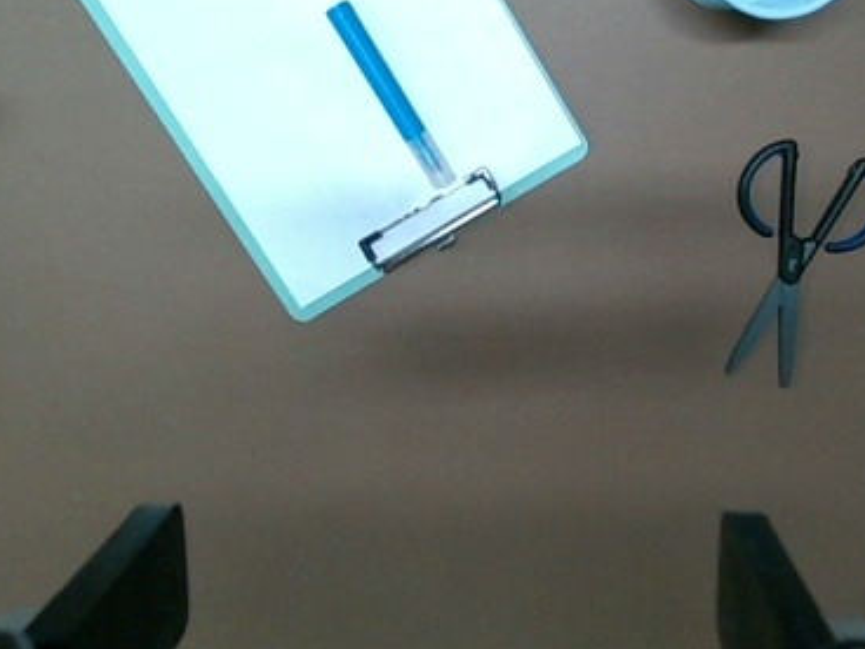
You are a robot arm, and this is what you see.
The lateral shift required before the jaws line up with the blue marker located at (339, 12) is 94 millimeters to the left.
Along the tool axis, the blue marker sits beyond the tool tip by 400 millimeters.
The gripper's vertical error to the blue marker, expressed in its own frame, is 129 millimeters up.
